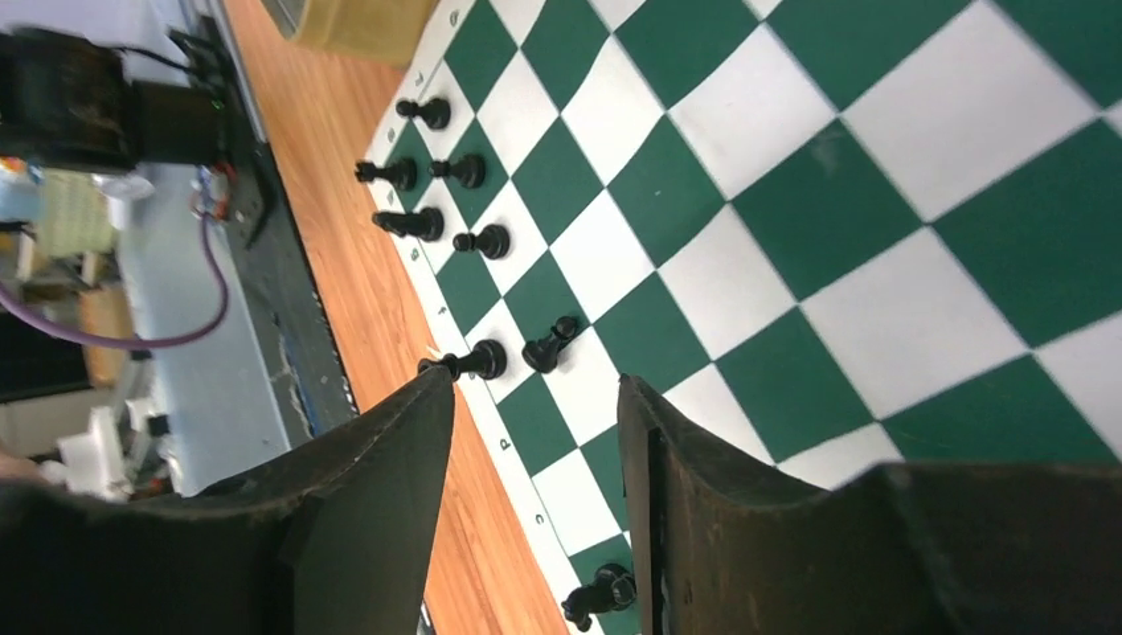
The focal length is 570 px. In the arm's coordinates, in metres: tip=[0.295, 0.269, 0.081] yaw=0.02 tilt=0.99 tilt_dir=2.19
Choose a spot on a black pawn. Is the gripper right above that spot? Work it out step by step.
Black pawn: at (543, 349)
Going straight down, the gripper lands at: (665, 348)
Offset right in the image ≈ -0.053 m
Offset up in the image ≈ -0.006 m
Image right, in the arm's axes = (cos(yaw), sin(yaw)) = (cos(0.02), sin(0.02)) = (1.000, 0.020)
Image up, in the arm's axes = (-sin(yaw), cos(yaw)) = (-0.020, 1.000)
Move = offset right * image right + offset up * image up = -0.053 * (1.000, 0.020) + (-0.006) * (-0.020, 1.000) = (-0.053, -0.007) m
New position = tip + move = (0.295, 0.269) + (-0.053, -0.007) = (0.242, 0.262) m
Length of the move = sqrt((-0.053)^2 + (-0.007)^2) = 0.053 m
Lined up (within 0.02 m)? 0.053 >= 0.02, so no
